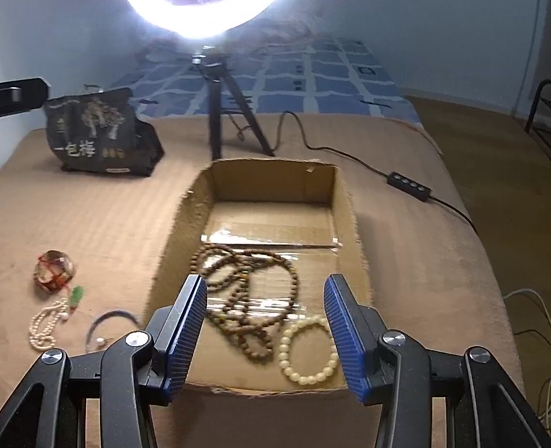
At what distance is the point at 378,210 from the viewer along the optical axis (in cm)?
38.1

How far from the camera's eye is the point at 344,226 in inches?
12.31

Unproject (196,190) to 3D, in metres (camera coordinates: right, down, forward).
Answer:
(-0.092, -0.038, 0.338)

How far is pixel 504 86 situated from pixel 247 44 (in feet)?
5.234

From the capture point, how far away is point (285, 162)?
1.166 ft

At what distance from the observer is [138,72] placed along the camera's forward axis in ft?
3.195

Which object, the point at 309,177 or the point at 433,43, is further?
the point at 433,43

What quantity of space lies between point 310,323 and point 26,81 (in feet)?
0.936

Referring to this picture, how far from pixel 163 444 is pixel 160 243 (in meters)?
0.234

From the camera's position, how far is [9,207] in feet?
1.316

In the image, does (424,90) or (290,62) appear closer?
(290,62)

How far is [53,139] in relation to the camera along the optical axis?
43.5cm

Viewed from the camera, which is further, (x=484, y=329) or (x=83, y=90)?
(x=83, y=90)

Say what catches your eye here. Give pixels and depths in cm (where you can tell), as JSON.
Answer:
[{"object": "dark wooden bead necklace", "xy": [247, 300]}, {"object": "open cardboard box", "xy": [350, 217], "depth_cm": 29.3}, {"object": "pale bead bracelet", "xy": [308, 351]}]

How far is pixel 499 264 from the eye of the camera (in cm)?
69.7

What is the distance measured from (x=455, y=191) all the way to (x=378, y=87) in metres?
0.490

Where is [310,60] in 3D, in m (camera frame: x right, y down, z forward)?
(0.129, -0.580, 0.951)

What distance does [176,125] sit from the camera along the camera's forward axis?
0.572 meters
